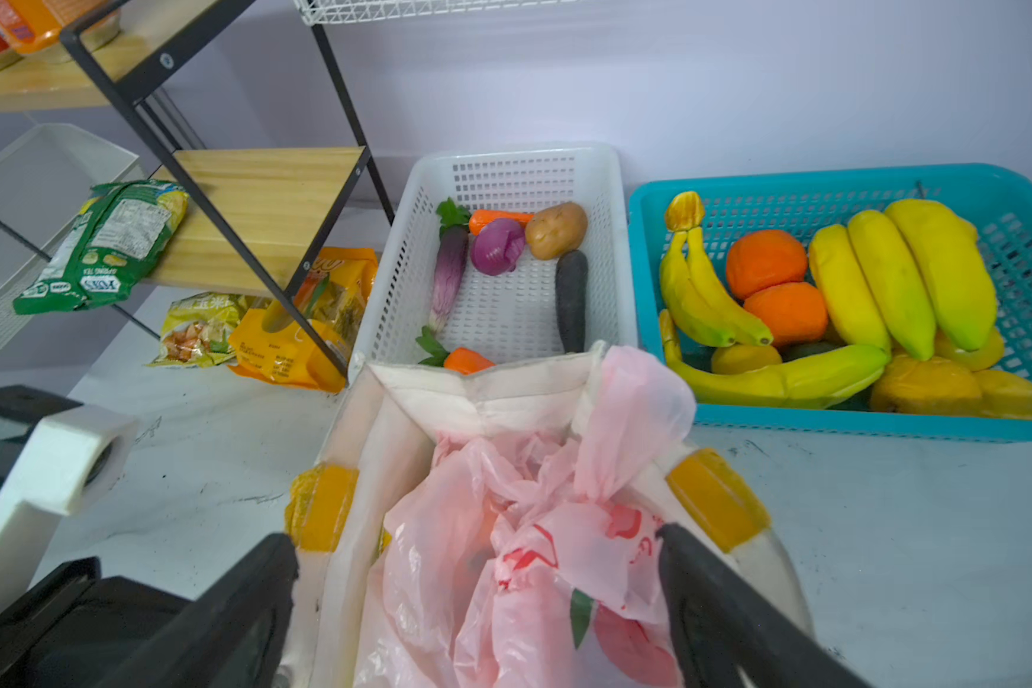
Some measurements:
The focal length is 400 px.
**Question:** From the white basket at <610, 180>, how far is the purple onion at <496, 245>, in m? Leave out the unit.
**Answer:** 0.149

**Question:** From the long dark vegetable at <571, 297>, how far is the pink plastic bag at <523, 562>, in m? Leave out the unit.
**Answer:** 0.310

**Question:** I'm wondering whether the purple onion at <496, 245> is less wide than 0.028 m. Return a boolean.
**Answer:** False

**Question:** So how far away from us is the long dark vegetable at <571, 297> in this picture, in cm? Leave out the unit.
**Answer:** 45.8

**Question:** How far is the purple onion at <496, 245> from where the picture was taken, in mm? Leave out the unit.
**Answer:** 489

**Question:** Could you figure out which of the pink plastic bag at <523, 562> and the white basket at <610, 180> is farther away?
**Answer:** white basket

